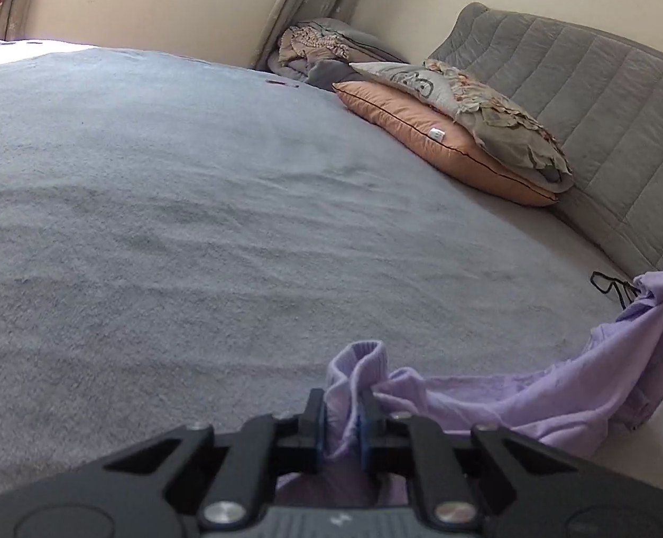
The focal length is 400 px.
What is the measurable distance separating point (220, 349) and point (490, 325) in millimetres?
251

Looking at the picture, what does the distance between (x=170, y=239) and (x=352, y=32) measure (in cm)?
188.9

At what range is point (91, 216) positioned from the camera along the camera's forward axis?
259mm

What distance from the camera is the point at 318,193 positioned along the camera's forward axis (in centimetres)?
45.5

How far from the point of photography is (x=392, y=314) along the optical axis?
30.1 centimetres

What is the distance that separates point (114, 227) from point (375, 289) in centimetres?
21.1

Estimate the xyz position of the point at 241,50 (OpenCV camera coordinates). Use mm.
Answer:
(-535, -1314, 2065)

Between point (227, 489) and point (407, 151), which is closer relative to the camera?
point (227, 489)

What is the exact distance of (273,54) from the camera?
6.742ft

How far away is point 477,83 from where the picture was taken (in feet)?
2.770

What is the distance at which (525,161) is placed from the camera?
0.792 meters

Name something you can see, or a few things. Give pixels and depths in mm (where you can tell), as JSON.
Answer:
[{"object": "purple garment", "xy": [555, 397]}, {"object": "bed", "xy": [185, 228], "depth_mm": 295}]

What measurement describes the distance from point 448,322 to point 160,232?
243mm

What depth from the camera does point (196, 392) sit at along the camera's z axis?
0.592ft

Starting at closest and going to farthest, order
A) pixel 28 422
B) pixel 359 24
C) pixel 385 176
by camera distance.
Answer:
pixel 28 422
pixel 385 176
pixel 359 24

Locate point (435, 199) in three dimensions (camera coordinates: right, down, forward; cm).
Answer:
(16.6, -11.3, 61.5)

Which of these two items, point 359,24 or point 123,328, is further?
point 359,24

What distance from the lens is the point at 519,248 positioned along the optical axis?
0.581m
